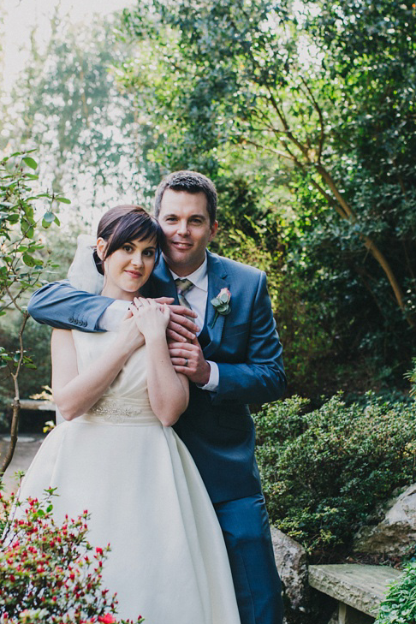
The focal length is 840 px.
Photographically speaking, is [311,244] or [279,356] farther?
[311,244]

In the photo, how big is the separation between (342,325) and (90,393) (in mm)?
7463

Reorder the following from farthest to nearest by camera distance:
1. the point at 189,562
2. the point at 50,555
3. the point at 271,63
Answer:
the point at 271,63 > the point at 189,562 > the point at 50,555

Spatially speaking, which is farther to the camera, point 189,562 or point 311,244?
point 311,244

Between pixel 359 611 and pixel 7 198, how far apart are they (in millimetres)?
2924

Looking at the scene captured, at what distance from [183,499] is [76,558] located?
82 cm

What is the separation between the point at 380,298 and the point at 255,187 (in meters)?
2.37

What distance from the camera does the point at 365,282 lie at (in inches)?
382

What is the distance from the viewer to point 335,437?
5548mm

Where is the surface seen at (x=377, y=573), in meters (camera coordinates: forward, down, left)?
(4.50, 1.45, -0.94)

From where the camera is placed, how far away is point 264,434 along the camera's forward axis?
6.33m

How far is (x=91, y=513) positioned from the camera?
113 inches

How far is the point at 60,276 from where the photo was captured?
15673mm

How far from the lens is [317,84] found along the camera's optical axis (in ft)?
31.5

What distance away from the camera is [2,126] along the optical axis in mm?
18898

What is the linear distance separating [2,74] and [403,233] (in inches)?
529

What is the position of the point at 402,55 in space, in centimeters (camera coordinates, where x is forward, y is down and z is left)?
(849, -255, -194)

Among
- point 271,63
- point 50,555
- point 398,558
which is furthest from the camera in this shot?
point 271,63

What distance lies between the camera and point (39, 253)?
51.4 ft

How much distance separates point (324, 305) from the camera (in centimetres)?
1003

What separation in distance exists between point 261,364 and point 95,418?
2.40ft

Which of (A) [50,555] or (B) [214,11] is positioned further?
(B) [214,11]

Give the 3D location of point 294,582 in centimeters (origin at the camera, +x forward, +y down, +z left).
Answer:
(513, 170, -55)
